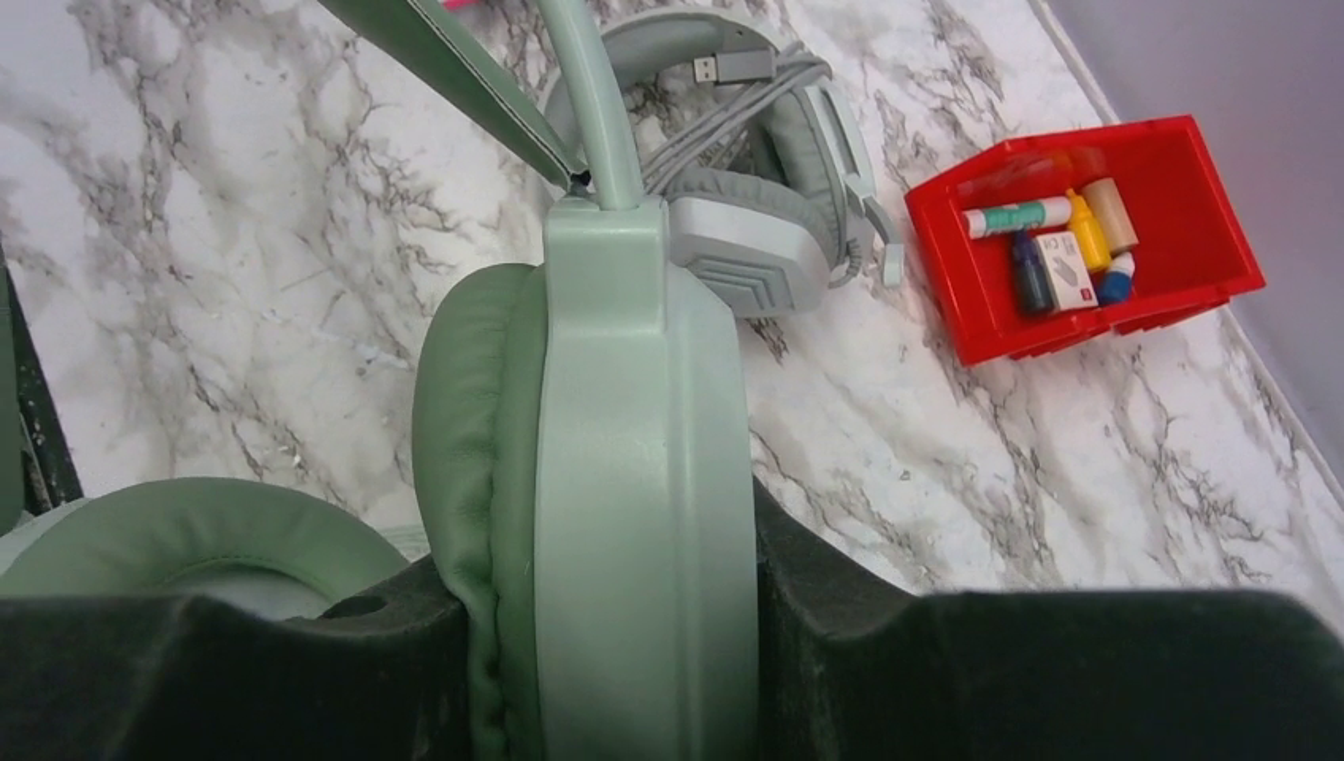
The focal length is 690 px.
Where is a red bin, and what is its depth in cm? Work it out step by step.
Position in the image: (1197, 268)
Endpoints: (924, 270), (1227, 200)
Size in pixels = √((1227 − 924)² + (270 − 200)²) = 311 px
Actual size ≈ 18.8 cm
Distance = focal length × actual size ÷ size in pixels = 690 × 18.8 ÷ 311 = 41.7 cm
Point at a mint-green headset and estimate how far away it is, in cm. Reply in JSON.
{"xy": [580, 452], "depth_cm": 8.1}
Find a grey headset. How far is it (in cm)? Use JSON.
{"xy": [777, 217], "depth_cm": 34.3}
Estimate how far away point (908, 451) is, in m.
0.431
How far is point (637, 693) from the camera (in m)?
0.077
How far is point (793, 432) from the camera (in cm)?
42.1
